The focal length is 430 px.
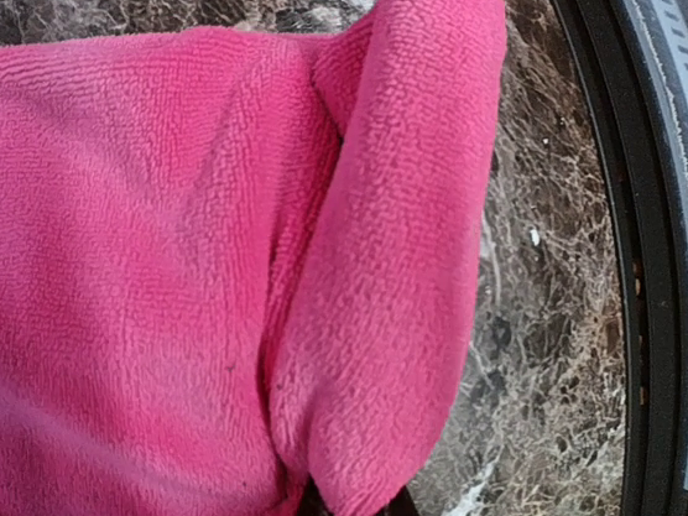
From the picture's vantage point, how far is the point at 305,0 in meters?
0.108

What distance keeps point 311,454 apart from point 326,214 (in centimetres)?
4.5

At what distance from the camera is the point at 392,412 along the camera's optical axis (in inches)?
2.74

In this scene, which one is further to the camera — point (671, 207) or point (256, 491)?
point (671, 207)

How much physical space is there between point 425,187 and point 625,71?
0.151 meters

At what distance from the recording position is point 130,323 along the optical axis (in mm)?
78

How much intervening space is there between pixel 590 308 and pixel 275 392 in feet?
0.375

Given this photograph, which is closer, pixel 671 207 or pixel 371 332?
pixel 371 332

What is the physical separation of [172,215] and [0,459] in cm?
7.4

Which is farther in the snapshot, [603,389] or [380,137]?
[603,389]

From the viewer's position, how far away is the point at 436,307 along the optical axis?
0.071 metres

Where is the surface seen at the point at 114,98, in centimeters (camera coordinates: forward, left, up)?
(7.7, 4.9, 3.4)

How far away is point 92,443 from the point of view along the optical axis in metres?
0.076

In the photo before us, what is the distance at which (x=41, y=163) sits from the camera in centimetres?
7.5

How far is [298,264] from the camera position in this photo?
0.085 m

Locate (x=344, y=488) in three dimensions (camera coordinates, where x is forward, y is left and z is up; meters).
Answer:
(0.069, 0.000, -0.041)

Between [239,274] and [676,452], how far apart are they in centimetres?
22.1

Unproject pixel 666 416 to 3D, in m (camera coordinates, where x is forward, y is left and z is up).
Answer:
(0.148, -0.149, -0.073)

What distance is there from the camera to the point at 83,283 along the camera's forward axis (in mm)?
77

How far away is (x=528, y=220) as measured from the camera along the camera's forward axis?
12.5 centimetres

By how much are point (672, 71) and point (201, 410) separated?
0.244 m
